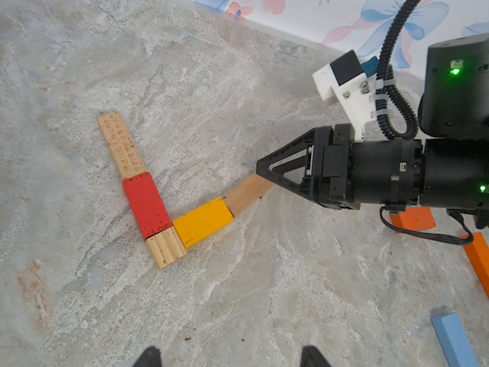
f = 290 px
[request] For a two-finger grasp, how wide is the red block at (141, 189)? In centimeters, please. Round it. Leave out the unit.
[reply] 3
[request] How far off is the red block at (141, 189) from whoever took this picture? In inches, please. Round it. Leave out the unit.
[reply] 11
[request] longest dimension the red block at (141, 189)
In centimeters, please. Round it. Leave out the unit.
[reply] 6
